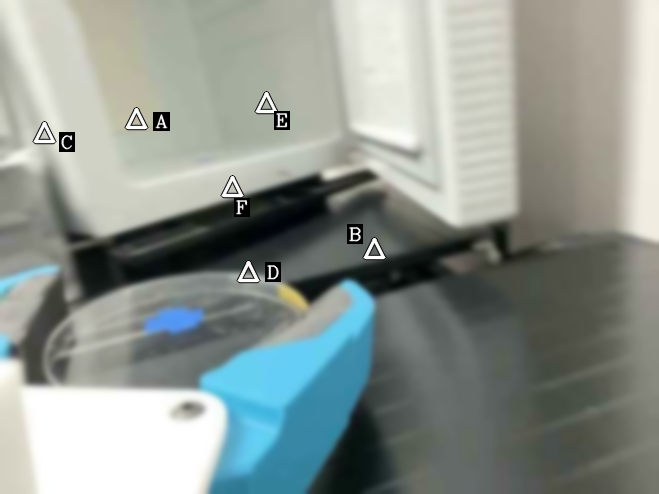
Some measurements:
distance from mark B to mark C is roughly 275 mm
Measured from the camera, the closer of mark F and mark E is mark F.
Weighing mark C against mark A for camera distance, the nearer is mark C.
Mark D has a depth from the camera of 356 mm.
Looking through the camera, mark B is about 361 mm away.
